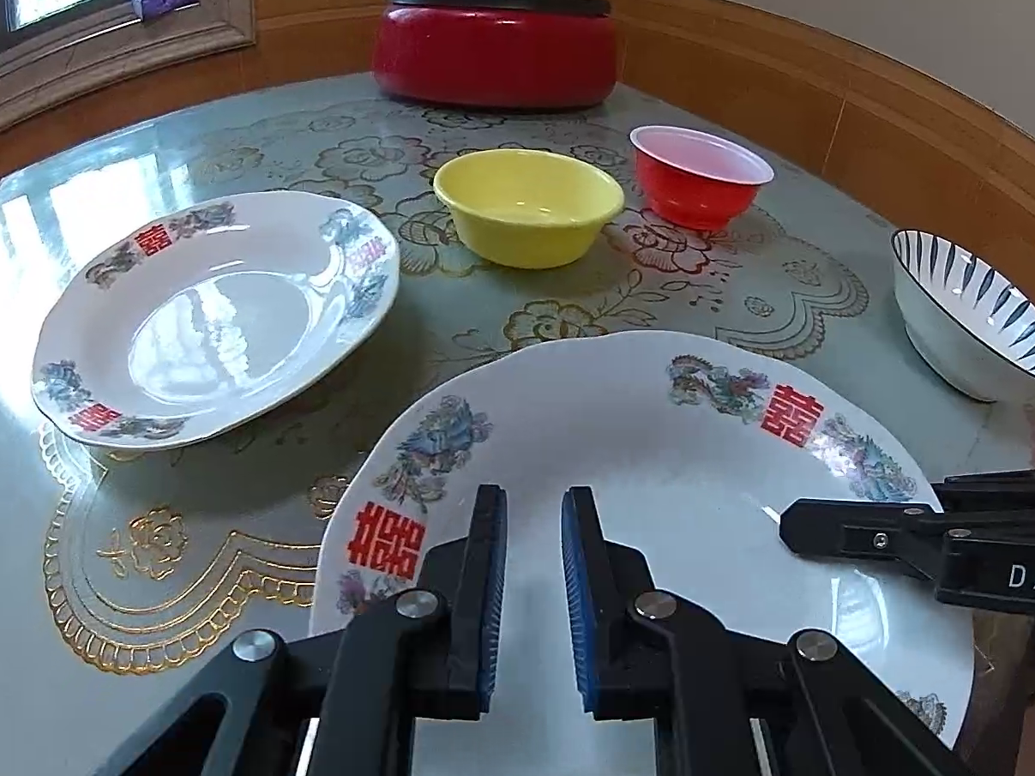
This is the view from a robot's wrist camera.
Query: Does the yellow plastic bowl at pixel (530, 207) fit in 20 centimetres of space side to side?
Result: yes
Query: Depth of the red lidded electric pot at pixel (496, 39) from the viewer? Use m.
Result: About 0.50 metres.
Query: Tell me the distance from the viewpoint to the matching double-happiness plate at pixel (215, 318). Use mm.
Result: It's 247 millimetres away.
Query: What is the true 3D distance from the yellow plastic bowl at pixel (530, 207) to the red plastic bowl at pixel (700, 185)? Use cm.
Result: Looks like 12 centimetres.
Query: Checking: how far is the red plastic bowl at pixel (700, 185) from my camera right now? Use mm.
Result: It's about 344 millimetres away.
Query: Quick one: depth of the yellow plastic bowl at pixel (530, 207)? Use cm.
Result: Roughly 36 centimetres from the viewpoint.
